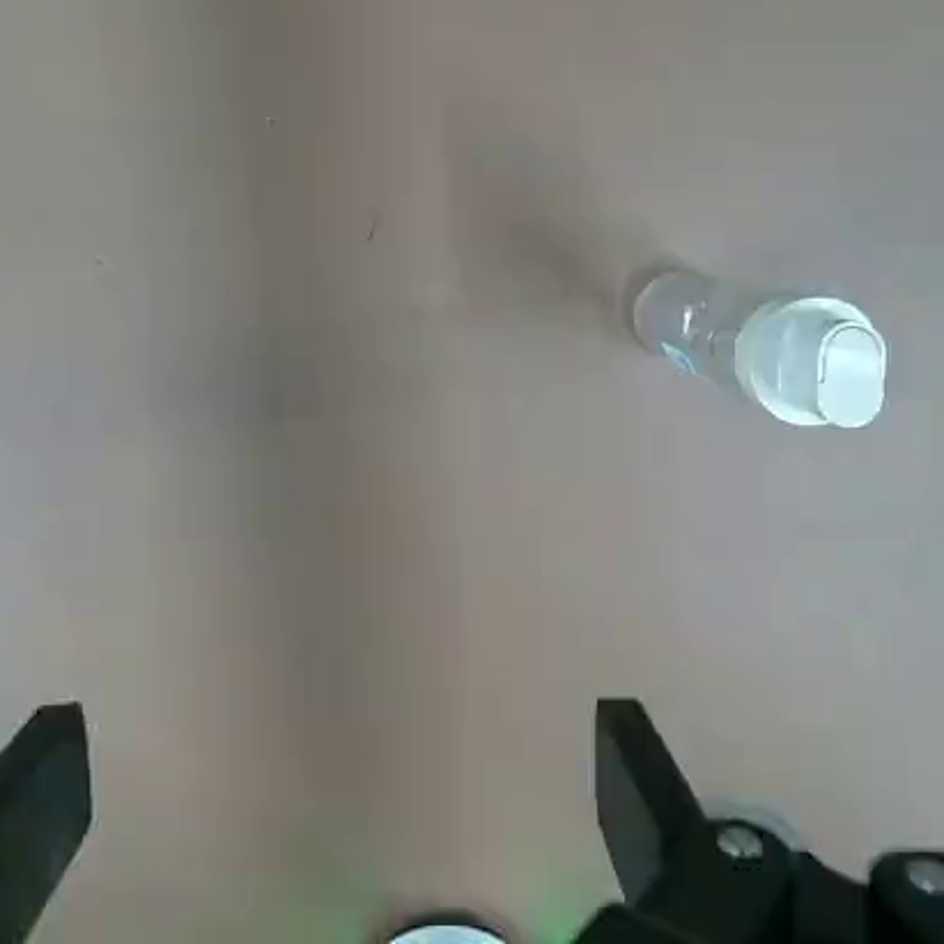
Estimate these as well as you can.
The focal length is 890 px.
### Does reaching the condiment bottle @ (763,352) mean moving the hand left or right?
right

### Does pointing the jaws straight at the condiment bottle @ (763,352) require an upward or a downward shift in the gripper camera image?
up

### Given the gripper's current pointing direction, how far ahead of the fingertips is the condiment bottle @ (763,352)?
26.3 centimetres

